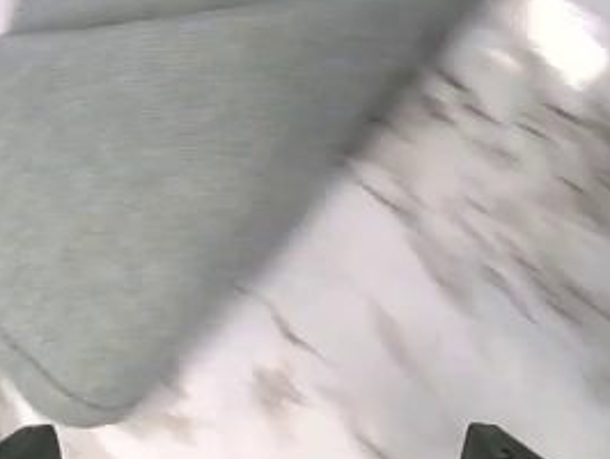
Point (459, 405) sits 20.5 cm from the camera.
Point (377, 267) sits 20.7 cm from the camera.
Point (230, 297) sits 23.7 cm from the camera.
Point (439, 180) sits 19.2 cm from the camera.
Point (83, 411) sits 28.7 cm from the camera.
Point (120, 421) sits 28.0 cm from the camera.
